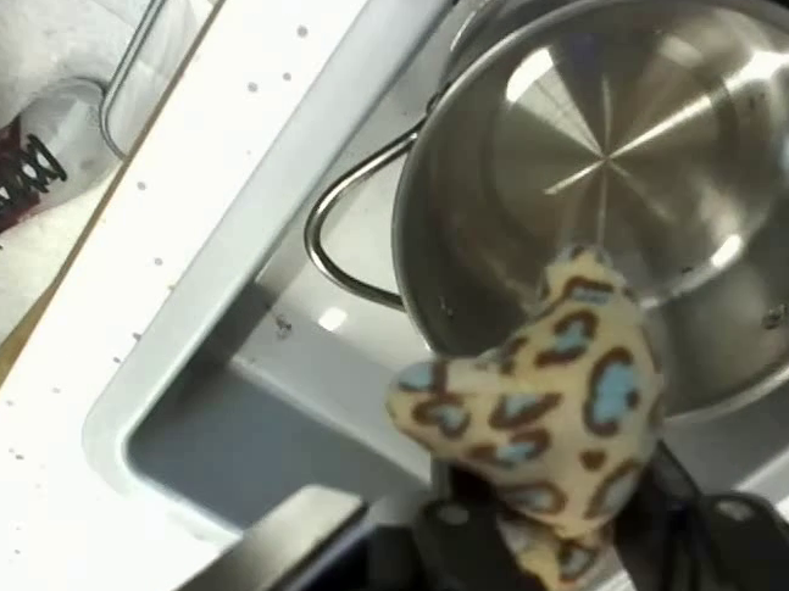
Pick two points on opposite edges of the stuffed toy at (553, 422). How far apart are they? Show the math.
True size ≈ 3.4 cm
Edge pixels: (487, 483), (648, 337)
Size in pixels = √((648 - 487)² + (483 - 337)²) = 217 px
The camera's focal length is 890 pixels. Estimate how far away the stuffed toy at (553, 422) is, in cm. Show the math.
Depth = focal length × true size / size in pixels = 890 × 3.4 / 217 = 13.9 cm
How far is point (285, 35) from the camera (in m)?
0.22
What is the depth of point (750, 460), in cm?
26.6
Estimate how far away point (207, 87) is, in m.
0.23
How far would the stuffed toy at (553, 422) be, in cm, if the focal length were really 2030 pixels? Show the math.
Depth = focal length × true size / size in pixels = 2030 × 3.4 / 217 = 31.8 cm
